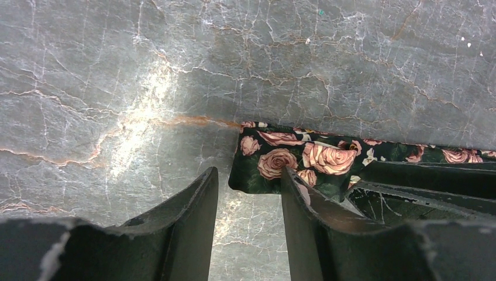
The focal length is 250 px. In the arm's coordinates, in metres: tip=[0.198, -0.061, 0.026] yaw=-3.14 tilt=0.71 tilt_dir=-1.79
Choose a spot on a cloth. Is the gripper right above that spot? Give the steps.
Cloth: at (327, 157)
Where the gripper would land: (248, 172)
Offset right in the image ≈ 0.043 m
Offset up in the image ≈ 0.010 m
Image right, in the arm's axes = (cos(yaw), sin(yaw)) = (cos(-3.14), sin(-3.14)) = (-1.000, -0.002)
Image up, in the arm's axes = (-sin(yaw), cos(yaw)) = (0.002, -1.000)
Move = offset right × image right + offset up × image up = 0.043 × (-1.000, -0.002) + 0.010 × (0.002, -1.000) = (-0.043, -0.010) m
Target = tip + move = (0.198, -0.061) + (-0.043, -0.010) = (0.155, -0.071) m
Distance to move = √((-0.043)² + (-0.010)²) = 0.044 m
Lined up (within 0.02 m)? 0.044 ≥ 0.02, so no
